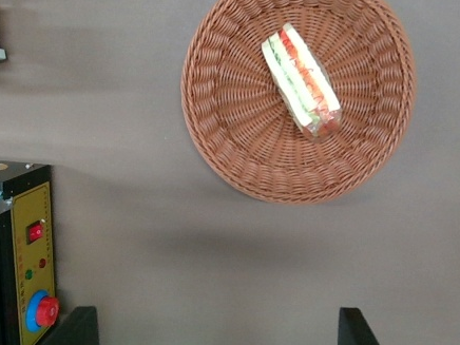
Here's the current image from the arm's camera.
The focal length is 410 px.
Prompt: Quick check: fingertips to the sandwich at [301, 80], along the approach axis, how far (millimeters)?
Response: 331 mm.

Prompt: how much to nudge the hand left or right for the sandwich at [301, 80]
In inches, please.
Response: Right by 2.8 in.

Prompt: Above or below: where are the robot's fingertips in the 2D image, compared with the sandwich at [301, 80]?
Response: Below.

